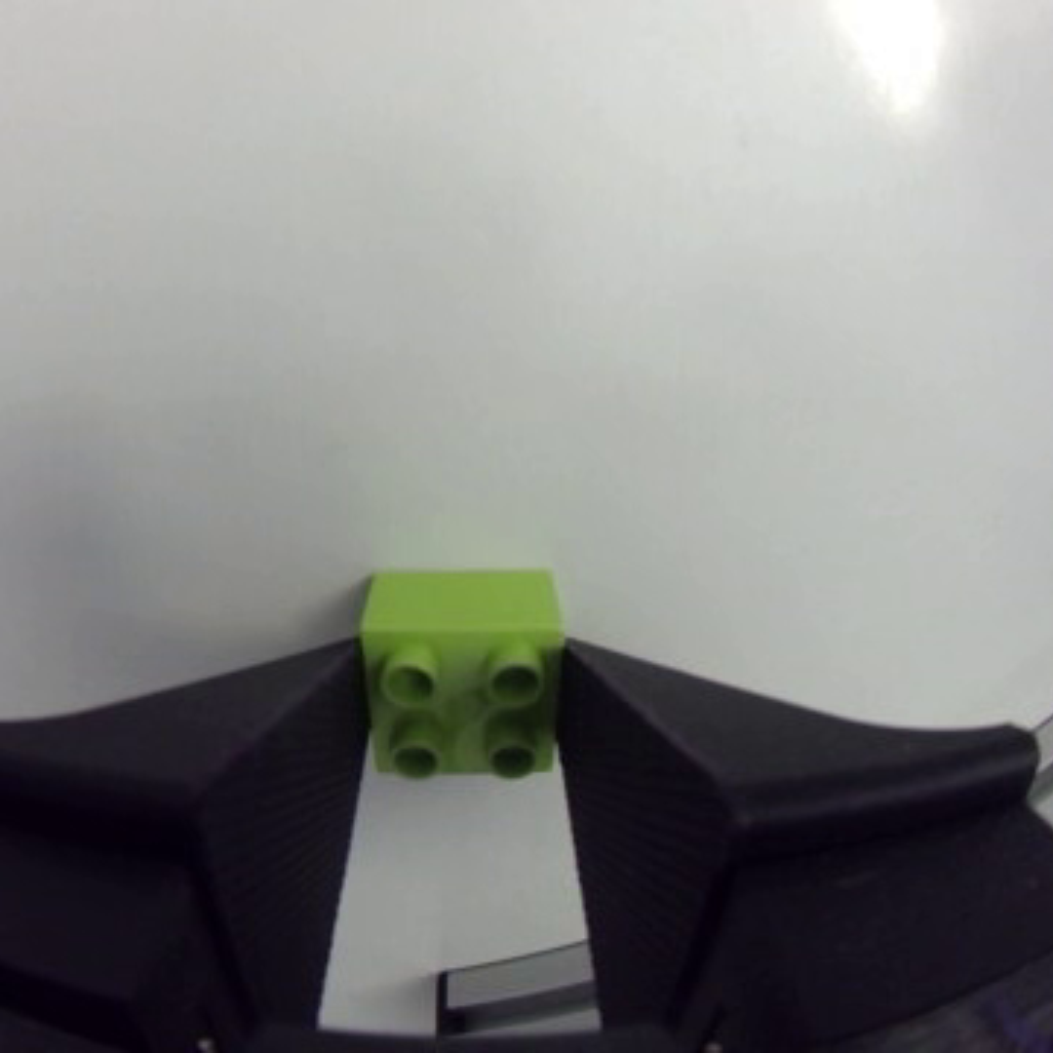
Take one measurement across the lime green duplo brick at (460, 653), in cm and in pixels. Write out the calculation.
Physical span ≈ 3.5 cm
Opposite edges: (460, 571), (460, 773)
Apparent span = 773 − 571 = 202 px
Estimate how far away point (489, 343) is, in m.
0.103
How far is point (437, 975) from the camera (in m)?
0.165
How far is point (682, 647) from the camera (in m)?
0.121
